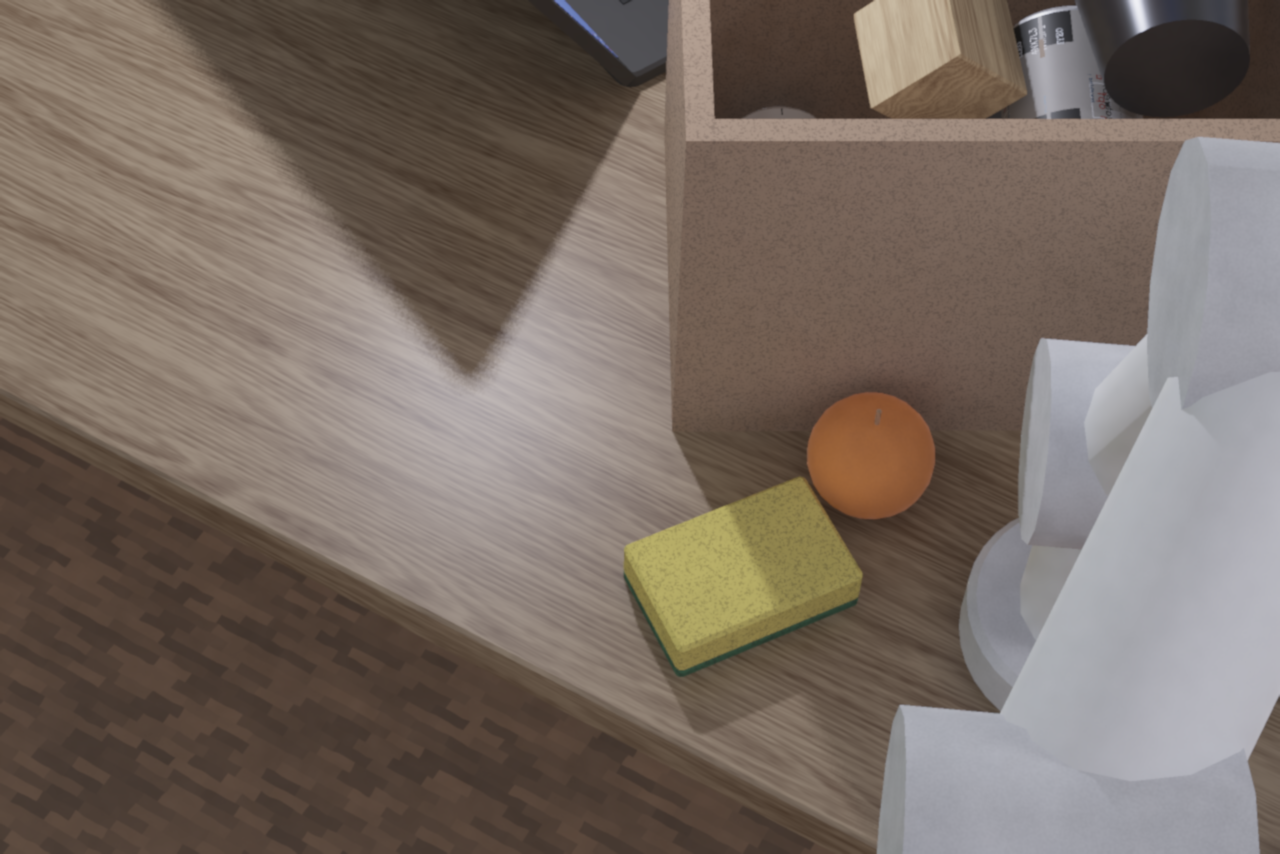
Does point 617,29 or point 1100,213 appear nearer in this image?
point 1100,213

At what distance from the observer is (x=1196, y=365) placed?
0.625m

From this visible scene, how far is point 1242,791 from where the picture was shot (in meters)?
0.606

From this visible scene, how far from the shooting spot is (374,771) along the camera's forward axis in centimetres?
171.6

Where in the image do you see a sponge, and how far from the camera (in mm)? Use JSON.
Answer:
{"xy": [741, 576], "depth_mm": 1057}

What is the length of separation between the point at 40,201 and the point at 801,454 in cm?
43.1

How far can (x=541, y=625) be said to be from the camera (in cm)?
107.3

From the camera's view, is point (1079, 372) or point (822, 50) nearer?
point (1079, 372)

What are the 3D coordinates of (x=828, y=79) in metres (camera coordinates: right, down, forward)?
(0.100, -0.184, 1.197)

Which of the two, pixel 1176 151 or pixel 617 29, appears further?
pixel 617 29

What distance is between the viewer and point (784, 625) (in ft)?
3.485

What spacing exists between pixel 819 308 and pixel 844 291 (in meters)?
0.017

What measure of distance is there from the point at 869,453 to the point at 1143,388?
29.3 cm

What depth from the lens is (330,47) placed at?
1.277 meters

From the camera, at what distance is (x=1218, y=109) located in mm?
1185

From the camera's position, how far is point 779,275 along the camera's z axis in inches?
40.56

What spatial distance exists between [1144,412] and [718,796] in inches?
38.34

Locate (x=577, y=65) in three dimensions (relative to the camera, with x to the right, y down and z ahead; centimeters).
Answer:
(-3.5, -20.3, 127.2)
